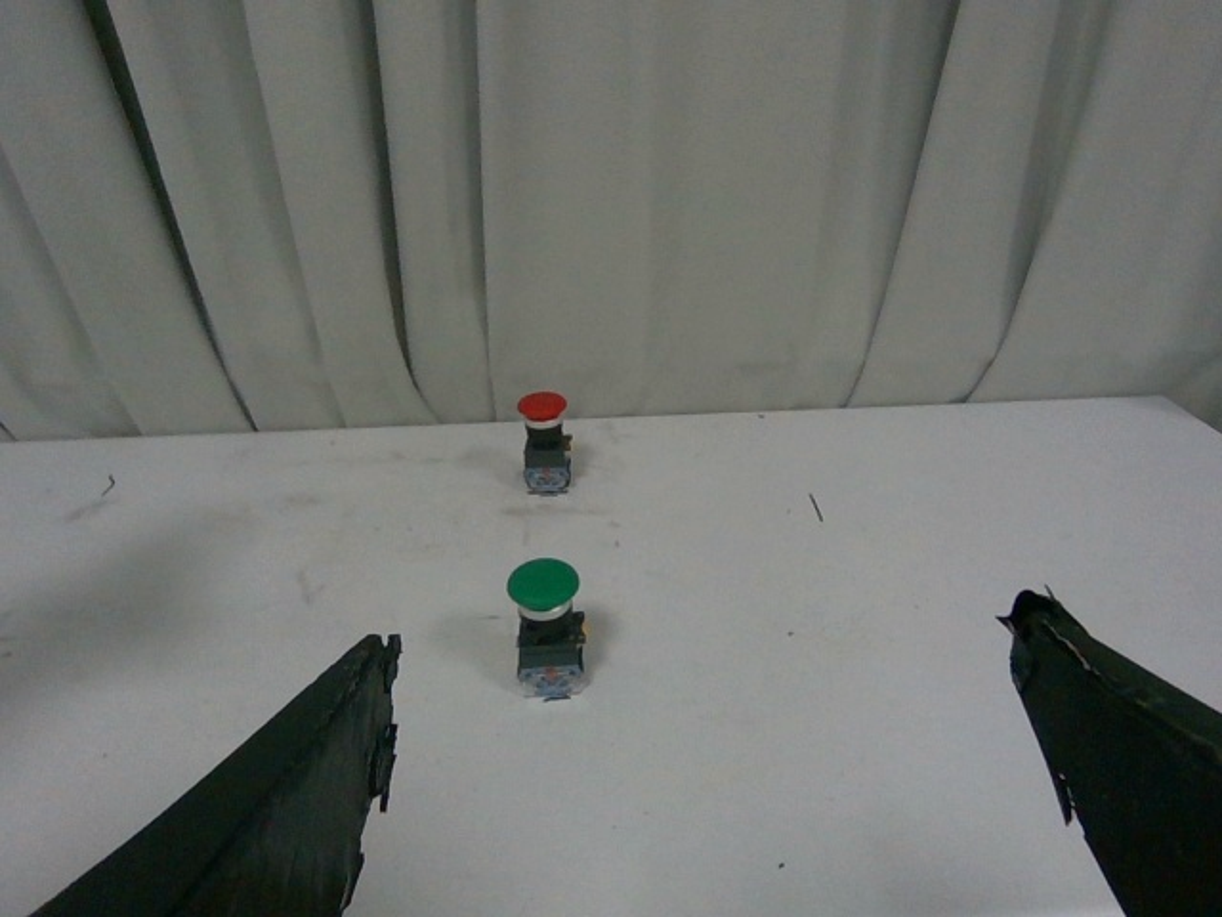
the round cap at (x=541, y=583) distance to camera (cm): 40
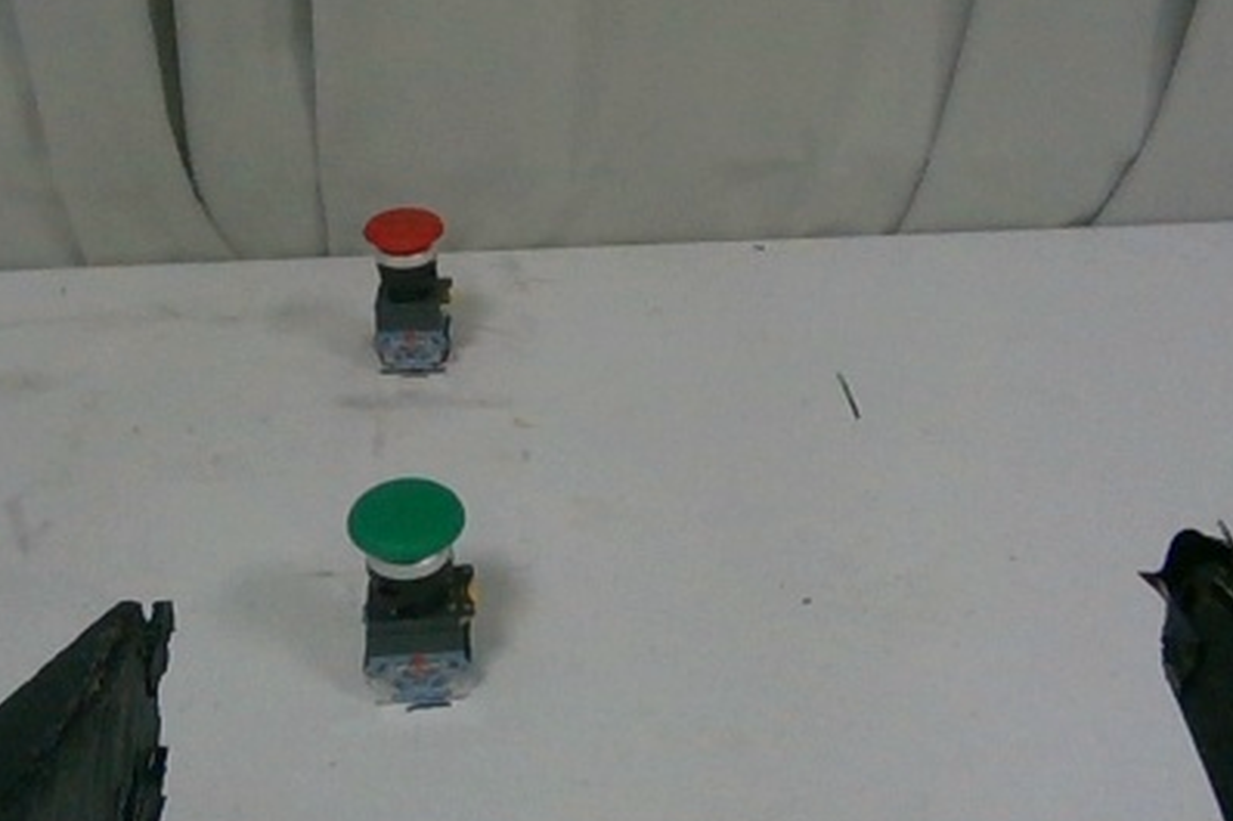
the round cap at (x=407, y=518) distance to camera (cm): 40
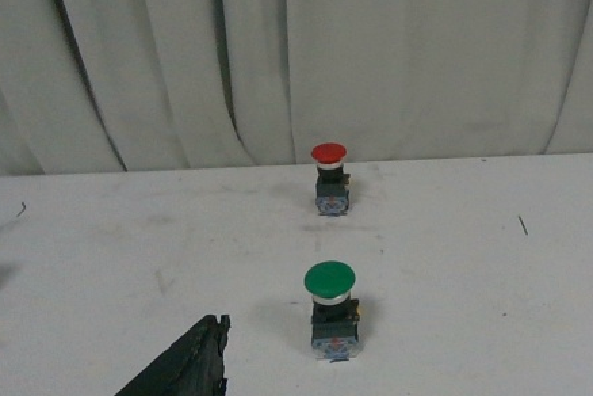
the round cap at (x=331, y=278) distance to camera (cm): 40
